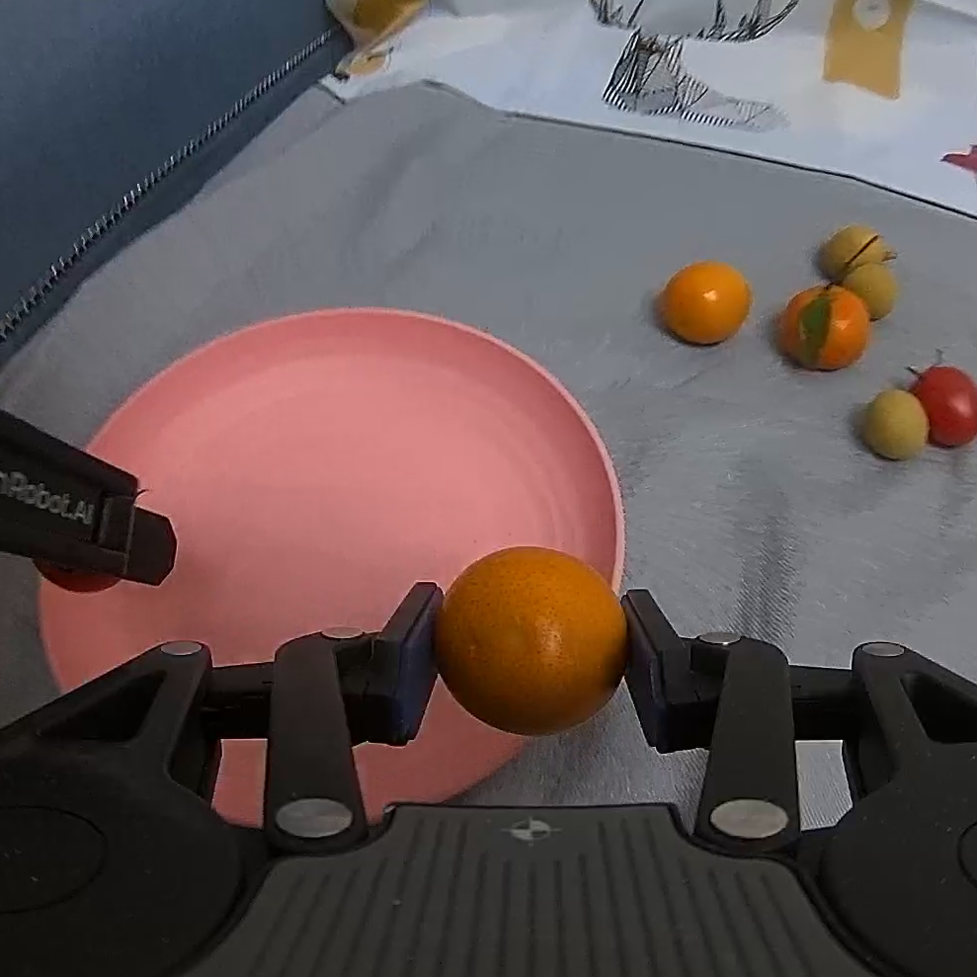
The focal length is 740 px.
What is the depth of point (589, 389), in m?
0.300
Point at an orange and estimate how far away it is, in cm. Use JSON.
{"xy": [531, 631], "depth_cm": 11.9}
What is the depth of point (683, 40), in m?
0.471
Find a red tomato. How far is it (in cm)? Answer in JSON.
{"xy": [948, 395], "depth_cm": 26.8}
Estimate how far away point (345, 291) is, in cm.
33.7
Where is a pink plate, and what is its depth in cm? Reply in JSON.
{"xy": [329, 461], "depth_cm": 26.6}
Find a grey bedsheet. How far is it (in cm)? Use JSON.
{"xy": [922, 564], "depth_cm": 23.8}
